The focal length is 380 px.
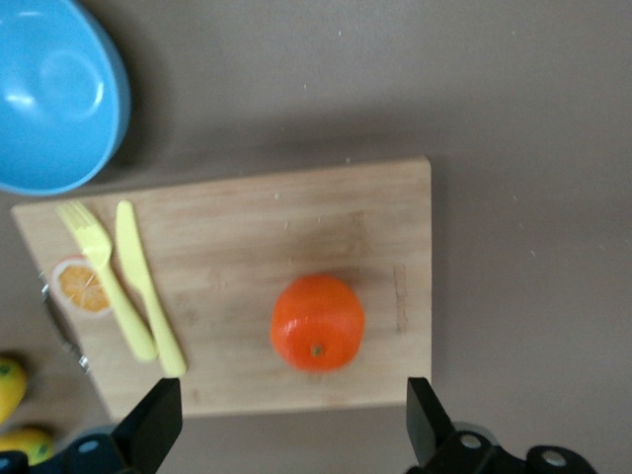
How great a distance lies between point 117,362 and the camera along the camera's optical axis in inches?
14.27

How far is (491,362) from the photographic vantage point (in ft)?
1.207

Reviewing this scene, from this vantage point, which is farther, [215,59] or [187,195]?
[187,195]

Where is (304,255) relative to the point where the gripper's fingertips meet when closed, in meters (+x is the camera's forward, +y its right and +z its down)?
(0.146, -0.001, -0.051)

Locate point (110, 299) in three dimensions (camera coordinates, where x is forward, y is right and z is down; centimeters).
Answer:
(32.6, -17.9, 5.0)

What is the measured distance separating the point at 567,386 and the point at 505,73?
0.308 m

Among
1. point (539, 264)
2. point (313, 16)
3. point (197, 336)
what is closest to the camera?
point (313, 16)

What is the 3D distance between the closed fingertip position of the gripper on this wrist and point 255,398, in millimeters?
238

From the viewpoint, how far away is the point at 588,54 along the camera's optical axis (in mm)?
258

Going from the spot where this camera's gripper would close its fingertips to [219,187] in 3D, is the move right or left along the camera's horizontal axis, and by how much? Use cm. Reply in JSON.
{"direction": "left", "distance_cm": 6.5}

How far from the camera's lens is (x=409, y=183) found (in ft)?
0.928

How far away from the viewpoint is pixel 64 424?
417 millimetres

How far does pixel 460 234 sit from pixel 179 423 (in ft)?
0.820

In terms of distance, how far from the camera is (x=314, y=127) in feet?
0.926

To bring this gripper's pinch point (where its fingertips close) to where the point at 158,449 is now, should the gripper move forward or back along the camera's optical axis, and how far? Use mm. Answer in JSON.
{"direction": "back", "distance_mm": 35}

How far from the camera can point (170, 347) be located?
1.141 ft

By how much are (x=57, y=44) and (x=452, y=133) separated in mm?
276

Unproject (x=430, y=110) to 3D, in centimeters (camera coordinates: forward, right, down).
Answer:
(27.5, 8.0, -9.5)

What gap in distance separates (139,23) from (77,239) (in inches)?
6.71

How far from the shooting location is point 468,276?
33.0 centimetres

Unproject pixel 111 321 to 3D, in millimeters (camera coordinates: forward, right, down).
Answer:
(341, -187, 72)

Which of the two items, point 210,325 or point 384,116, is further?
point 210,325

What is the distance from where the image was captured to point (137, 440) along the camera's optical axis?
0.115 metres

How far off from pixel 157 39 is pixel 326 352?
0.248 m

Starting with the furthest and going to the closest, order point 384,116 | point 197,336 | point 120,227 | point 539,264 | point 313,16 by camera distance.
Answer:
1. point 197,336
2. point 539,264
3. point 120,227
4. point 384,116
5. point 313,16

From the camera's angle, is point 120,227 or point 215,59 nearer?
point 215,59

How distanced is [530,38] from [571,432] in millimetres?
391
